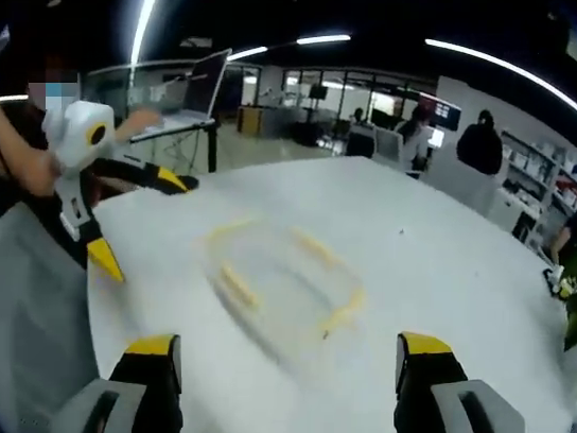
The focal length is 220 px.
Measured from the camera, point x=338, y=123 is 190.8 in away.
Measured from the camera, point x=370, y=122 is 176.4 in away.
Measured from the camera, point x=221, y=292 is 10.7 in away.
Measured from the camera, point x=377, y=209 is 22.1 in away.
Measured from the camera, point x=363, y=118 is 179.2 in away.
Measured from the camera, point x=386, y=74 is 151.7 in away.
